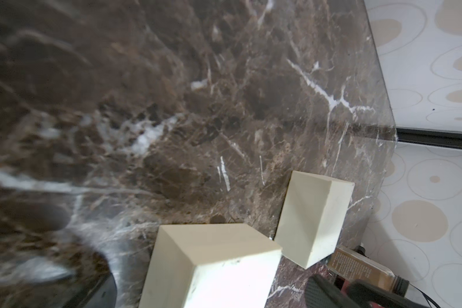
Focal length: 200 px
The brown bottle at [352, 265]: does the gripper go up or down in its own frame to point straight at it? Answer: down
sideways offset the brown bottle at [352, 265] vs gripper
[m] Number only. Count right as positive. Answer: +0.247
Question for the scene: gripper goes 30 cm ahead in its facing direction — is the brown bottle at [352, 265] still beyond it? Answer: No
